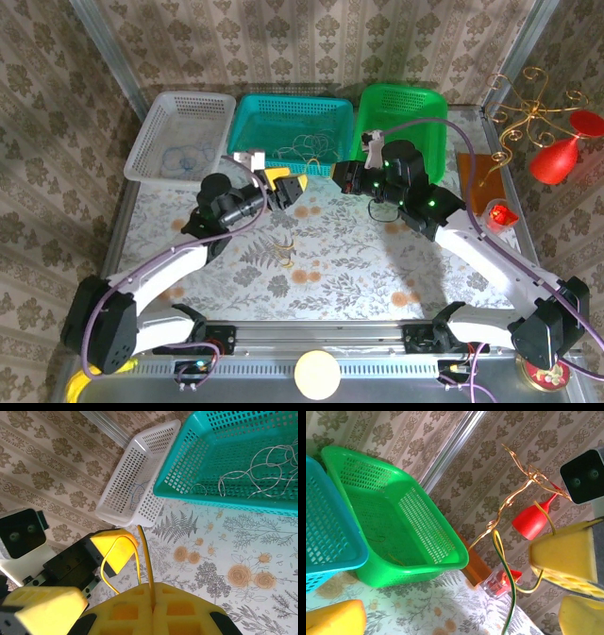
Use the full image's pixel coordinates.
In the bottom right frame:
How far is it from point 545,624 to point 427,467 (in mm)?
698

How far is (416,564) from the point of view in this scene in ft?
1.70

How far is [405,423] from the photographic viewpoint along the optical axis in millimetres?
624

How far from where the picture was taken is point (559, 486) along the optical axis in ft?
2.19

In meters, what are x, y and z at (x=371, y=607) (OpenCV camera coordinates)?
(-0.143, 0.145, 0.364)

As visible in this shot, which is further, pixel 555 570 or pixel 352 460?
pixel 352 460

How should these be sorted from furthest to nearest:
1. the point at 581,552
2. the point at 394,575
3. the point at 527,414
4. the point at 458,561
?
the point at 527,414
the point at 458,561
the point at 394,575
the point at 581,552

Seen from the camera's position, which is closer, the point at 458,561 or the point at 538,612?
the point at 458,561

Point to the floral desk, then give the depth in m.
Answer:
(434, 618), 0.430 m

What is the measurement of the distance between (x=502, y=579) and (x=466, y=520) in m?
0.29

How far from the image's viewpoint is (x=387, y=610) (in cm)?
38.1

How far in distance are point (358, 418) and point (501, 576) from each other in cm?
54.5

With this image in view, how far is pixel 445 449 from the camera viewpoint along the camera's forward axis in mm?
818

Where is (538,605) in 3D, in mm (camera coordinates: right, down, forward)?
(278, 276, 707)

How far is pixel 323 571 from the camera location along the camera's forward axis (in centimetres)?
24.4

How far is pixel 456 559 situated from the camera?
50.6cm

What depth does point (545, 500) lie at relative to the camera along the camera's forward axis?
0.68 m

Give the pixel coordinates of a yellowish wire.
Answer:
(513, 588)

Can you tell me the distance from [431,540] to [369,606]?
0.802 ft
